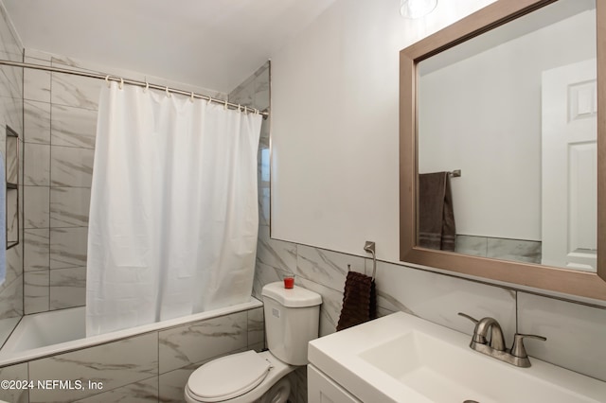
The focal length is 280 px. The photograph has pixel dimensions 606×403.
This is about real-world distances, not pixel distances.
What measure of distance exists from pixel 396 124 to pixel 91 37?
7.11ft

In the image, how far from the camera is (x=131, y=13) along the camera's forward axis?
1.67 metres

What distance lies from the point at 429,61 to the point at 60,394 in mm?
2326

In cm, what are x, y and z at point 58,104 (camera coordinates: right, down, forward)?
(-194, -77, 221)

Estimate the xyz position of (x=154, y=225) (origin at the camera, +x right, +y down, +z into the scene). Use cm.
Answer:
(-94, 15, 177)

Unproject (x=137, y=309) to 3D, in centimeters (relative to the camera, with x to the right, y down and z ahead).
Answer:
(-102, 67, 172)

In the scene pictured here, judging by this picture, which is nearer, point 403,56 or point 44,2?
point 403,56

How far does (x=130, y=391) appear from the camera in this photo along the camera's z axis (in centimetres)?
158

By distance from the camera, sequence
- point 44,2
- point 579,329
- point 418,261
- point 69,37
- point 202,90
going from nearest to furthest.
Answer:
point 579,329
point 418,261
point 44,2
point 69,37
point 202,90

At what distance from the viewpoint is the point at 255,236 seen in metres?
2.15

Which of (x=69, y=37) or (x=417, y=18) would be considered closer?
(x=417, y=18)

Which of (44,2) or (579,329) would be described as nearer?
(579,329)

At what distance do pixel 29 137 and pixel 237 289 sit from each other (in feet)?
6.37

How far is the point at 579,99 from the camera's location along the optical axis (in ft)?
2.42

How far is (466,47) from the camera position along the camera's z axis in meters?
0.97

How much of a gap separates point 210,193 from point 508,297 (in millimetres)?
1752

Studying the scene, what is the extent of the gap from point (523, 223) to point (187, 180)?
1.80 metres

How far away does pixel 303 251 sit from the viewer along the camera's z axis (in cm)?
180

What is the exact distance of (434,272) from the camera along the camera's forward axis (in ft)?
3.55

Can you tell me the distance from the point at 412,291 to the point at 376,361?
36 cm

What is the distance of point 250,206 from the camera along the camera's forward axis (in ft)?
7.02

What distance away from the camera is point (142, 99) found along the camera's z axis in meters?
1.72

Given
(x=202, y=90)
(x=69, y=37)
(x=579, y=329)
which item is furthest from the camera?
(x=202, y=90)
